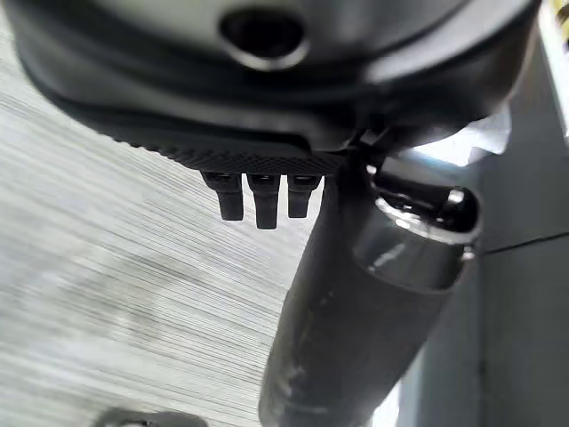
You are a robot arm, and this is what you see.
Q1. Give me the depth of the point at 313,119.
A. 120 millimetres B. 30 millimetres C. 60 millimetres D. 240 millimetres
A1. C

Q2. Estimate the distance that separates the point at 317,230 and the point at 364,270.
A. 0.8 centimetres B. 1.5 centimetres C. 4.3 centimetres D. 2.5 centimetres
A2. D

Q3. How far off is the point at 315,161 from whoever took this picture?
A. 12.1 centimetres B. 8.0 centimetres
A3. B

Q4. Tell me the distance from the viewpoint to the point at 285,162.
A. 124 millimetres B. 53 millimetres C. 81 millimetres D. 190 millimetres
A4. C

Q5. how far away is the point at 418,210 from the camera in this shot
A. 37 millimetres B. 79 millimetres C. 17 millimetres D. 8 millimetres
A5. B

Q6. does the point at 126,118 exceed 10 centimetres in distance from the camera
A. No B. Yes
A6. A

